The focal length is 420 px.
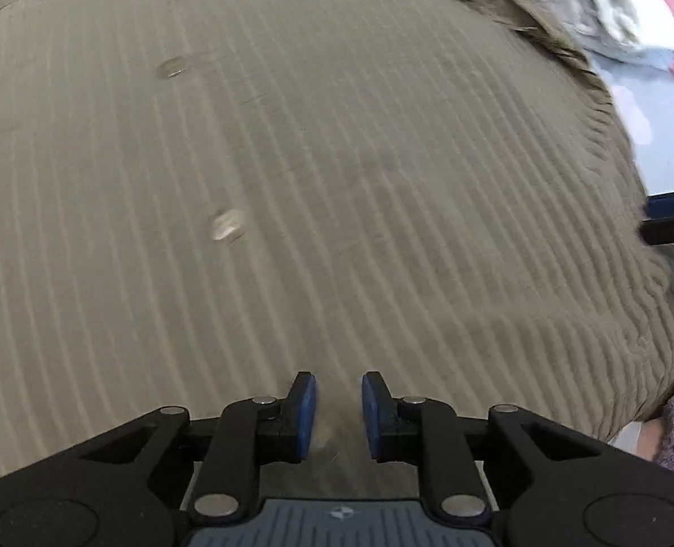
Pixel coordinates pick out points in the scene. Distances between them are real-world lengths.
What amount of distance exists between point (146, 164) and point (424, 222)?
0.430ft

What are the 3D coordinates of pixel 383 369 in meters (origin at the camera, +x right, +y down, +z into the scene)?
(0.018, 0.038, 0.164)

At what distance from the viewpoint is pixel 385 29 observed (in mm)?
240

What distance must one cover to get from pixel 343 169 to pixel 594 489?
16.8 cm

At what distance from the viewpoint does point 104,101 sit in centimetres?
17.9

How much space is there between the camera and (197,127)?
0.185 m

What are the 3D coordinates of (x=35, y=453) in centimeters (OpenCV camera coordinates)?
(-11.7, 6.8, 12.0)

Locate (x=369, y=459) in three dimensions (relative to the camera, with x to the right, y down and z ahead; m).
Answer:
(0.012, 0.072, 0.151)

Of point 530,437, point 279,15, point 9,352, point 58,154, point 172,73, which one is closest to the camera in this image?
point 530,437

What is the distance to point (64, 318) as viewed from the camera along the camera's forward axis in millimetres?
142

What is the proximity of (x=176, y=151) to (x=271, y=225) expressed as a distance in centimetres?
5.8

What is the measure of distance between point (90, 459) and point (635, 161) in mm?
374

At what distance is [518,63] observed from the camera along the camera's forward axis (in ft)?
0.868

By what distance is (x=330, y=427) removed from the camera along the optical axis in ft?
0.500

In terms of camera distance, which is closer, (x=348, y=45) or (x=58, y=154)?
(x=58, y=154)

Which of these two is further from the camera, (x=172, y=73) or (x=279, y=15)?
(x=279, y=15)

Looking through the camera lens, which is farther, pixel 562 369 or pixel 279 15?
pixel 279 15

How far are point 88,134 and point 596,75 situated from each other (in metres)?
0.371

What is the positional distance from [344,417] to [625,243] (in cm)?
21.2

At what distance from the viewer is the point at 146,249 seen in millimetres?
160

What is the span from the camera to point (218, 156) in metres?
0.181

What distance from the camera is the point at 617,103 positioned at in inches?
11.57

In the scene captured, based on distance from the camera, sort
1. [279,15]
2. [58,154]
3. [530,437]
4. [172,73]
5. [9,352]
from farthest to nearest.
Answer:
[279,15] → [172,73] → [58,154] → [9,352] → [530,437]
